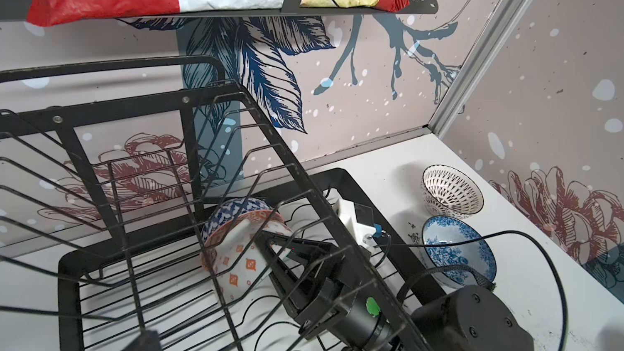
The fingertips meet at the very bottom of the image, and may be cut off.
For alignment with the blue-white bowl at (220, 218), the direction of travel is left.
The forward distance from the fingertips along the gripper's pointing direction to the blue-white bowl at (220, 218) is 9 inches.
